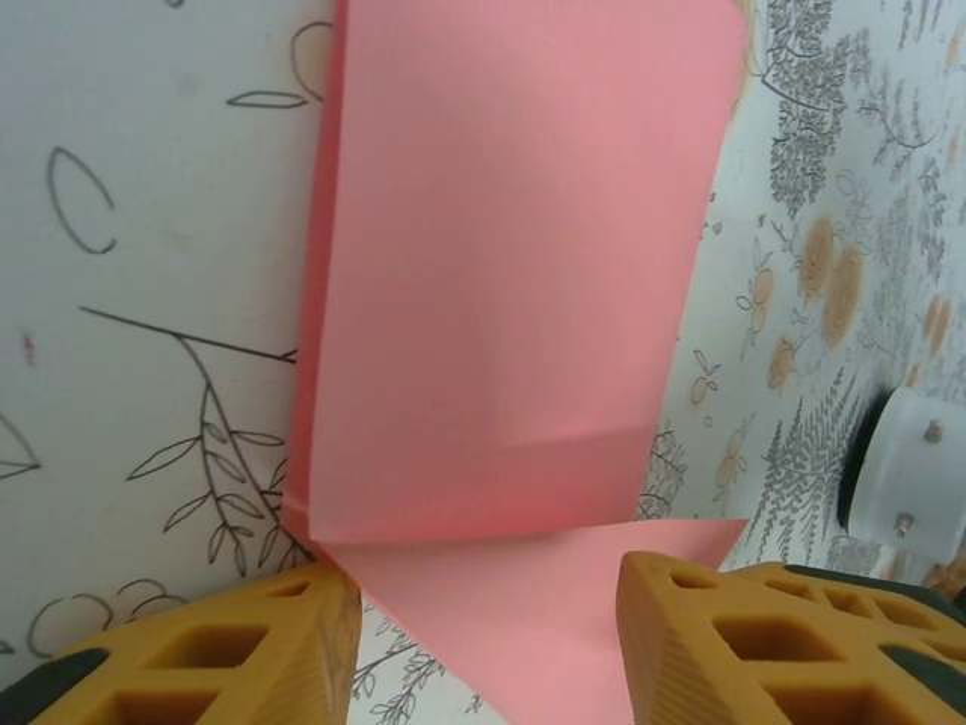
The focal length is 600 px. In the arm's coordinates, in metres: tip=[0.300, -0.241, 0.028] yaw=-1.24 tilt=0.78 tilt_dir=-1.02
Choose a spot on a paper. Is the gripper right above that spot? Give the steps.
Paper: at (515, 302)
Spot straight below the gripper: (429, 545)
Offset right in the image ≈ 0.021 m
Offset up in the image ≈ 0.040 m
Image right, in the arm's axes = (cos(yaw), sin(yaw)) = (cos(-1.24), sin(-1.24)) = (0.325, -0.946)
Image up, in the arm's axes = (-sin(yaw), cos(yaw)) = (0.946, 0.325)
Move = offset right × image right + offset up × image up = 0.021 × (0.325, -0.946) + 0.040 × (0.946, 0.325) = (0.045, -0.007) m
Target = tip + move = (0.300, -0.241) + (0.045, -0.007) = (0.345, -0.248) m
Distance to move = √(0.045² + (-0.007)²) = 0.046 m
Lined up (within 0.02 m)? 0.046 ≥ 0.02, so no
